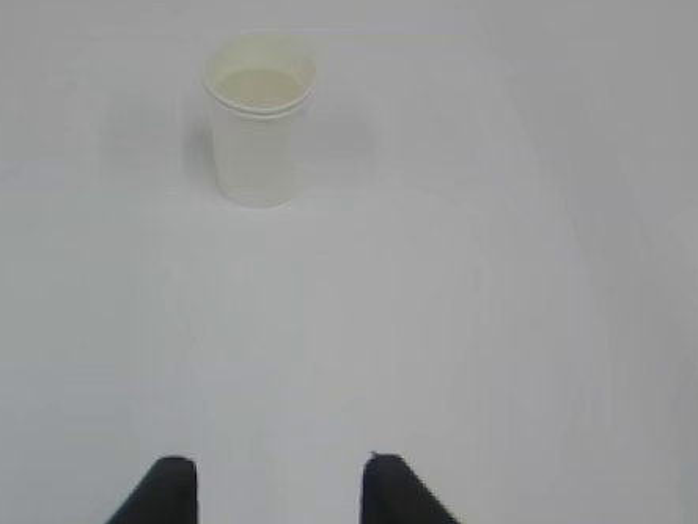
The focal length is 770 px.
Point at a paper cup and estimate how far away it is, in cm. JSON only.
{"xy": [260, 76], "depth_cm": 45.7}
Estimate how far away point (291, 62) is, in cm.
44.9
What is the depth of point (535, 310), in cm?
45.0
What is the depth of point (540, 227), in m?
0.490
